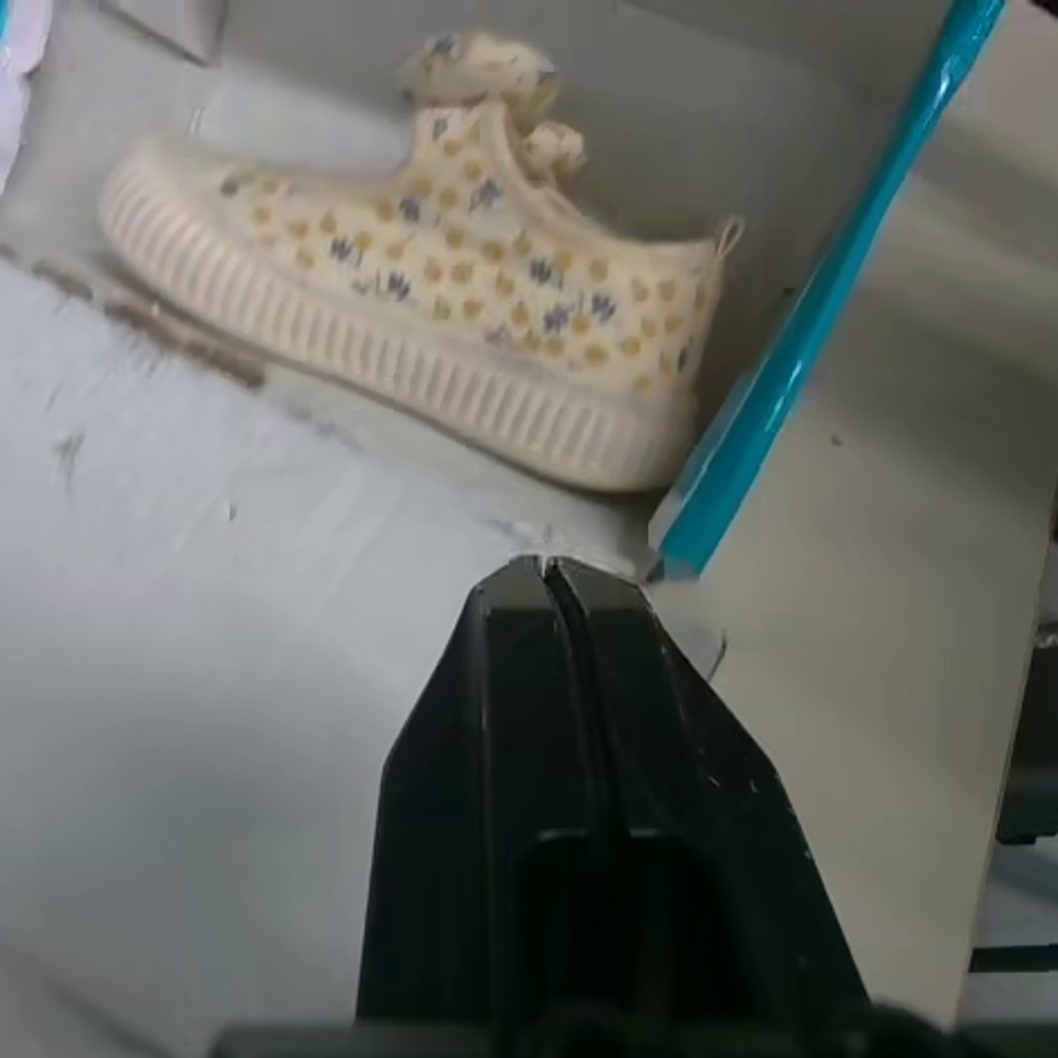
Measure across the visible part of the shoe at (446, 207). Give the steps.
Actual span ≈ 8.0 cm
Endpoints: (366, 388), (495, 100)
Apparent span = √((495 − 366)² + (388 − 100)²) = 316 px
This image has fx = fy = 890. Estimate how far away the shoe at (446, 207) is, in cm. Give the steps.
Depth = focal length × actual span / apparent span = 890 × 8.0 / 316 = 22.5 cm
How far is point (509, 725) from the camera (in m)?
0.065
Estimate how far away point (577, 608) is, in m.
0.078
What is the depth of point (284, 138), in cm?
28.2
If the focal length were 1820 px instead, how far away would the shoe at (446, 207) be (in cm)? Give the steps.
Depth = focal length × actual span / apparent span = 1820 × 8.0 / 316 = 46.1 cm
